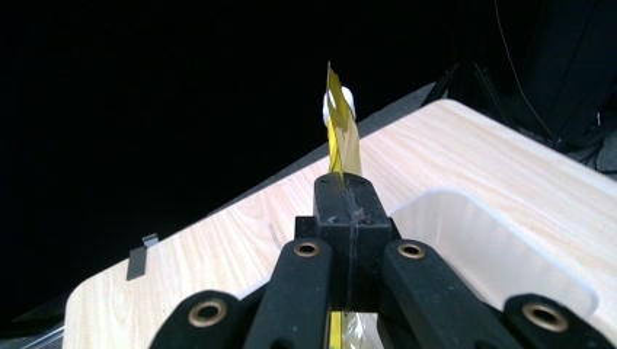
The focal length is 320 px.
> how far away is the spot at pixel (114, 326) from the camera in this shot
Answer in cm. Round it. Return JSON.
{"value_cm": 34}
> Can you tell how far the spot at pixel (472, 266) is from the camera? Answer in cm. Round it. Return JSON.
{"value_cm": 30}
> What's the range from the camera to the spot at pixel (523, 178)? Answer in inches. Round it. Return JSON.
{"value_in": 15}
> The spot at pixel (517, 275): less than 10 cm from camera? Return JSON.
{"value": false}
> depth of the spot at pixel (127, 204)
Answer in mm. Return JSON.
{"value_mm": 873}
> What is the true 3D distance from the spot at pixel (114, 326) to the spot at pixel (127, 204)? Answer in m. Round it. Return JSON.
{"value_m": 0.61}
